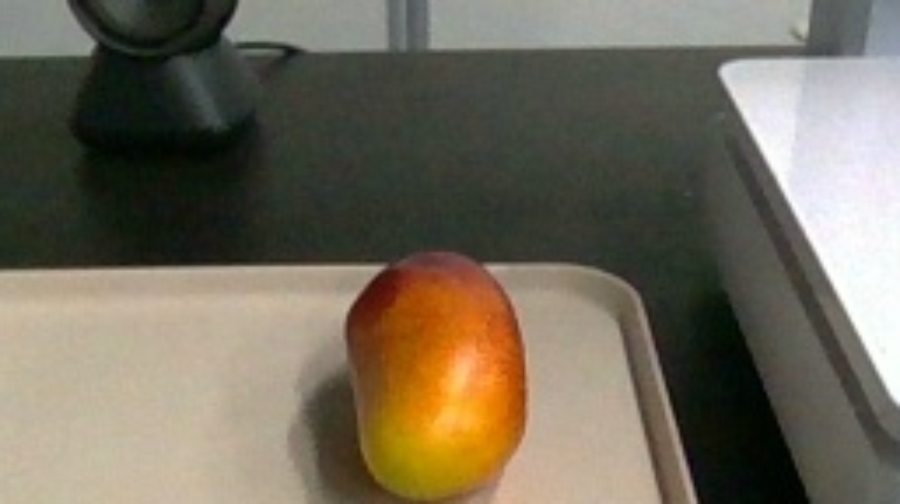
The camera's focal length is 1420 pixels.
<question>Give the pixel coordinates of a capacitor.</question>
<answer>I can't answer that: there isn't a capacitor in the photo.</answer>
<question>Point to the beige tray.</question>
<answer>x=64, y=463</answer>
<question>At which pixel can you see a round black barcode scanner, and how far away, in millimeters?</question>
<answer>x=162, y=15, 714 mm</answer>
